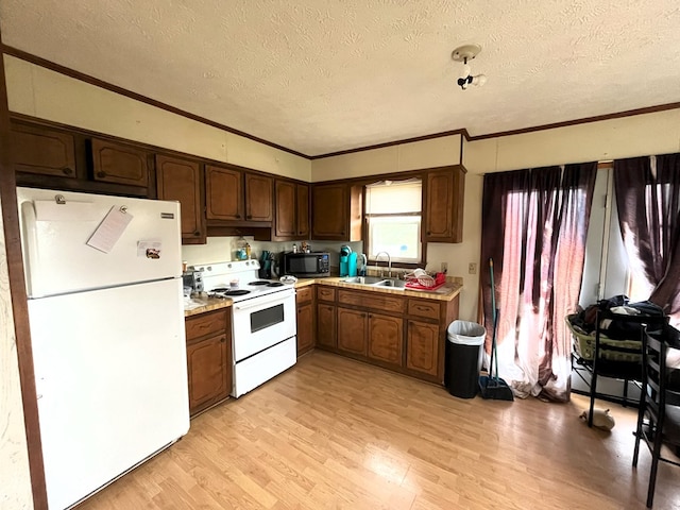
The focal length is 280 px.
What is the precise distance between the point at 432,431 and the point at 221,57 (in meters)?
2.89

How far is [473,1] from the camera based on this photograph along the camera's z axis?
4.03ft

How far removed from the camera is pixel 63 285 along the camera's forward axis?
55.2 inches

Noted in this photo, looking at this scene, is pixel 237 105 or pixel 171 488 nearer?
pixel 171 488

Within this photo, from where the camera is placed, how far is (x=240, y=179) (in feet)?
9.40

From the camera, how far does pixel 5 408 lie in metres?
1.03

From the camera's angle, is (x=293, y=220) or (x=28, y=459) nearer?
(x=28, y=459)

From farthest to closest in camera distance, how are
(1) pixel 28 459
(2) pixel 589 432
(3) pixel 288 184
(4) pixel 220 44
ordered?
(3) pixel 288 184 > (2) pixel 589 432 > (4) pixel 220 44 > (1) pixel 28 459

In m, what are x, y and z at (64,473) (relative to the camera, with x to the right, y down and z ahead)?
(-1.41, 1.12, 1.46)

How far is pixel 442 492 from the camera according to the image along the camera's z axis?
1.66m

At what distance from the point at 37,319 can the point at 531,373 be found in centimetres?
360

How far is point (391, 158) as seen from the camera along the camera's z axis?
3.23 meters

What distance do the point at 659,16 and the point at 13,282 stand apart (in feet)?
9.51

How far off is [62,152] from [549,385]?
4163 mm

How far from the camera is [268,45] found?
1.53 m

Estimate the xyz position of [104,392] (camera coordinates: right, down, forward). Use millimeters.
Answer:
(-1312, 767, 1587)

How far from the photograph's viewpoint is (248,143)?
296 cm

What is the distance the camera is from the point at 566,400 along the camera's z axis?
8.33 feet

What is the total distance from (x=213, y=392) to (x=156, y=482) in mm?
699

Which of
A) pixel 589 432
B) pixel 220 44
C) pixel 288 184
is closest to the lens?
pixel 220 44

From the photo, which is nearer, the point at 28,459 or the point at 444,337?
the point at 28,459

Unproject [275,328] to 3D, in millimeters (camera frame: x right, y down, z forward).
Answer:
(-648, 745, 2871)

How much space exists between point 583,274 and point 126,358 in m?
3.57
